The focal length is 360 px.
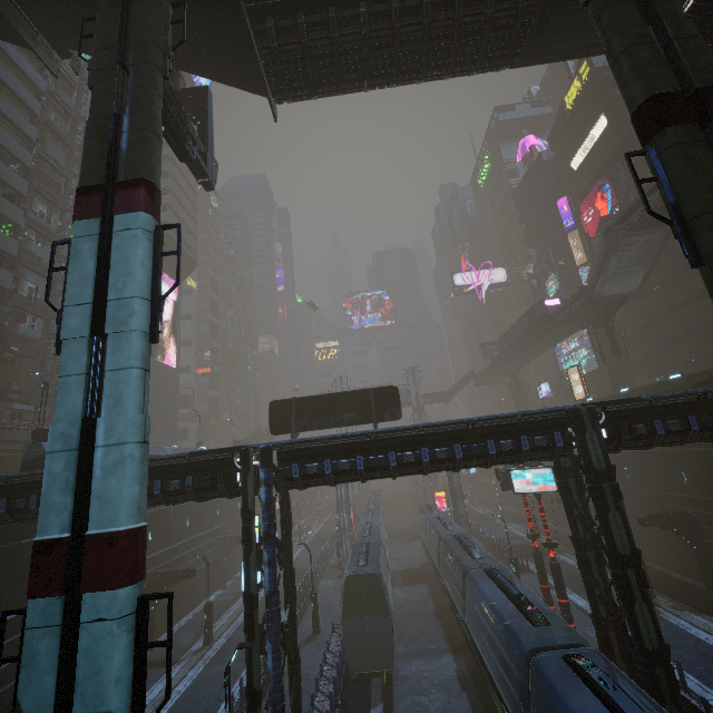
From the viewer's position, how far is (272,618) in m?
13.3

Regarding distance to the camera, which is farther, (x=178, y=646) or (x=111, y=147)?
(x=178, y=646)

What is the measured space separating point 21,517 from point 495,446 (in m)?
20.2

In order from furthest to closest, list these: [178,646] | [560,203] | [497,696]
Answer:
[560,203] → [178,646] → [497,696]

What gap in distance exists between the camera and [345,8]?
14.9m

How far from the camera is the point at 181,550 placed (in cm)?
3066

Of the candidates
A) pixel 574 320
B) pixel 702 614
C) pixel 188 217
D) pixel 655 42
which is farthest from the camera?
pixel 188 217

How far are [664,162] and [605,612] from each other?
15.8 meters

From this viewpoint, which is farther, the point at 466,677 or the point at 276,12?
the point at 466,677

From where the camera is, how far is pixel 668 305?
3875 cm

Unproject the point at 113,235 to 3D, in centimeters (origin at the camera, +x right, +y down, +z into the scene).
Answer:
(-648, -322, 948)

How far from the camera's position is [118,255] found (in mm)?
9305

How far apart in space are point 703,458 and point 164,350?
6269cm

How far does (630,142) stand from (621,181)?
14.7 feet

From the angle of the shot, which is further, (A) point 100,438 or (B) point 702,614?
(B) point 702,614

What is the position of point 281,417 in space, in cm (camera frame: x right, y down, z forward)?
(-442, 357, 2095)

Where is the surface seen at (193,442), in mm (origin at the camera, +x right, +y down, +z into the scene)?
(-33363, 17649, 72875)

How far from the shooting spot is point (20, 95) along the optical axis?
104ft

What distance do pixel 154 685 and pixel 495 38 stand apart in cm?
3758

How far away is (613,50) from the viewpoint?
10.2m

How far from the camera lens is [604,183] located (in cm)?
4191

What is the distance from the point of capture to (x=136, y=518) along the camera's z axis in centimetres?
772

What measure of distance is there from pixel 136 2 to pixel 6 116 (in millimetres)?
30032
